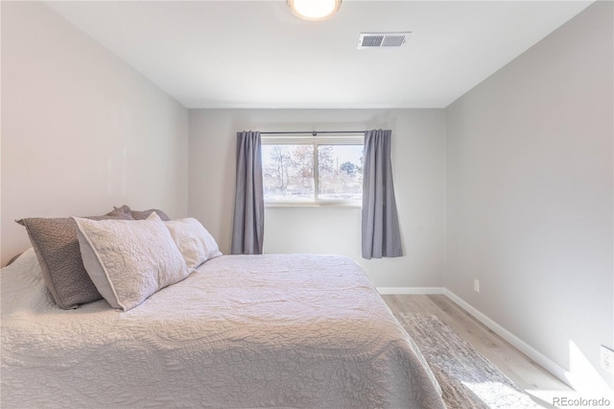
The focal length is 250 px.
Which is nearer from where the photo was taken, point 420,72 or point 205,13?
point 205,13

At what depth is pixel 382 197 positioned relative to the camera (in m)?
3.05

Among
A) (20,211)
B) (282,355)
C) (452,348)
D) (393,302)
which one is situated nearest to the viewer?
(282,355)

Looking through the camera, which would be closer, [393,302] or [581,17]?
[581,17]

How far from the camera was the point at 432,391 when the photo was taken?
83cm

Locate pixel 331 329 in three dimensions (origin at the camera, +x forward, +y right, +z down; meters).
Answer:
(0.93, 0.09, 0.46)

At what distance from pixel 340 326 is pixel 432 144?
114 inches

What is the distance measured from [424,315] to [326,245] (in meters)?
1.28

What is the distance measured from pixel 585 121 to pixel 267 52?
2.13 meters

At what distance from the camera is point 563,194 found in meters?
1.66

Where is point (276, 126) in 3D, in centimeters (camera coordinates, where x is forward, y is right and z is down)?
(317, -38, -98)

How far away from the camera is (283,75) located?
91.0 inches

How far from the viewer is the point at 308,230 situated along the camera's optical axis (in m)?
3.19

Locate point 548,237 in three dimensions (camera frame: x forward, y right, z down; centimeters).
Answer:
(177, 169, 23)

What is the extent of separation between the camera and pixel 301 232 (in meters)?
3.19

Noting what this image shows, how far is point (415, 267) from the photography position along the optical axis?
3.17 meters

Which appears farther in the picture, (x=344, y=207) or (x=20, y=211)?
(x=344, y=207)

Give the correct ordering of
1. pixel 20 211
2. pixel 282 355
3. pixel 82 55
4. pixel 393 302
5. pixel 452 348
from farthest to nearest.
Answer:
pixel 393 302
pixel 452 348
pixel 82 55
pixel 20 211
pixel 282 355

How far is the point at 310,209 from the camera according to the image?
3188 millimetres

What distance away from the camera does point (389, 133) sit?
10.1 feet

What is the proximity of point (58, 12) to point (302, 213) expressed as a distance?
2541mm

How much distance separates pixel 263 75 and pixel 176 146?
1.35 m

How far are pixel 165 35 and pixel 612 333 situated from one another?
326 cm
